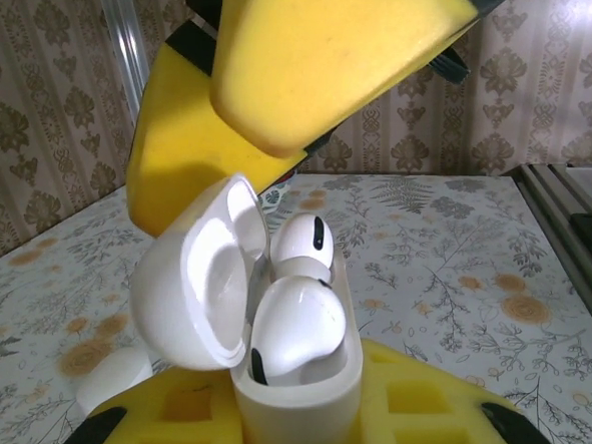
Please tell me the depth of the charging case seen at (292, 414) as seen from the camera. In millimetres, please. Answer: 53
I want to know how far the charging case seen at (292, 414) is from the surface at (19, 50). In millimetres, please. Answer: 718
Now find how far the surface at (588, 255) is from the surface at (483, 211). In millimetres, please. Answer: 139
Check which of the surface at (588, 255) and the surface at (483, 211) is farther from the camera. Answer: surface at (483, 211)
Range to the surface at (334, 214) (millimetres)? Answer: 567
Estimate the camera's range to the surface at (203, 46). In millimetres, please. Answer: 126
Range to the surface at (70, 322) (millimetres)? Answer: 399
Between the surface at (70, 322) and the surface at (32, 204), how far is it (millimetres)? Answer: 301
